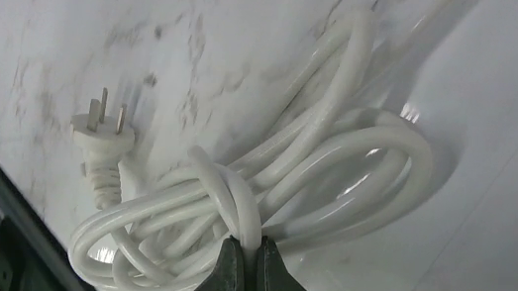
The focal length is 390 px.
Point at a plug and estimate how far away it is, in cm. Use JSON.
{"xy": [105, 139], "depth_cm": 20.7}
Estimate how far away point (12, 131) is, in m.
0.310
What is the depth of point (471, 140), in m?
0.126
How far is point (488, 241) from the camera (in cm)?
12.5
